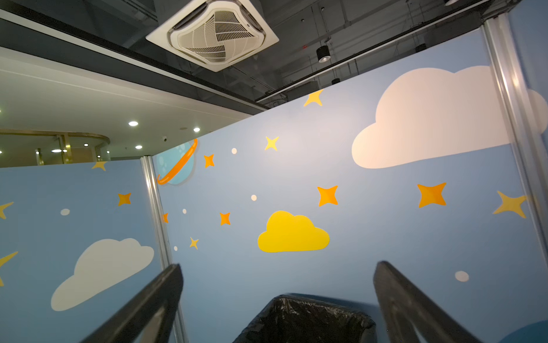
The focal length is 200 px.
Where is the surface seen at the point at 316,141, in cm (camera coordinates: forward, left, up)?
(59.4, -12.7, 8.5)

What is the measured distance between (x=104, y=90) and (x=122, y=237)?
6.080ft

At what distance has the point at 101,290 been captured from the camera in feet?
2.31

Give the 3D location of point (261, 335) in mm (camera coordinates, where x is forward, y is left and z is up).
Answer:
(547, 32, -400)

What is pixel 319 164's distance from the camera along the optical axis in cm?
59.6

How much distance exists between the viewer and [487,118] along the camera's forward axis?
0.44 metres

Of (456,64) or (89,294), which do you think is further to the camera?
(89,294)

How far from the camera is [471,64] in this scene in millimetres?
438

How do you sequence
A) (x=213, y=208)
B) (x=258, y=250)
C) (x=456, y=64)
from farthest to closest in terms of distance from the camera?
1. (x=213, y=208)
2. (x=258, y=250)
3. (x=456, y=64)

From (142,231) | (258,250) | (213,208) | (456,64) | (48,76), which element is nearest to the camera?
(456,64)

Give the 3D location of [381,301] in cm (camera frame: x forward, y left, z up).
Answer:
(9.4, -4.9, -5.5)

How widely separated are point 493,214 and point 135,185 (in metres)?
1.16

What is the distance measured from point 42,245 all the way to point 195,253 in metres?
0.45

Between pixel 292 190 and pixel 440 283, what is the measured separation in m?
0.43

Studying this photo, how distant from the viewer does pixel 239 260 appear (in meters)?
0.75

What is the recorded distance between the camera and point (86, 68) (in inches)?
68.64

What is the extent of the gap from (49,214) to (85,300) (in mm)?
280

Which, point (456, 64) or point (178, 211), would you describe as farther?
point (178, 211)

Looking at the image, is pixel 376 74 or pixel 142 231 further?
pixel 142 231

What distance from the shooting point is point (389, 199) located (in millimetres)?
535

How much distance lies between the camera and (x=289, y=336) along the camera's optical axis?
0.61m

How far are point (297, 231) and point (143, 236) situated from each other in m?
0.65

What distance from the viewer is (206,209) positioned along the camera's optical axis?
30.98 inches
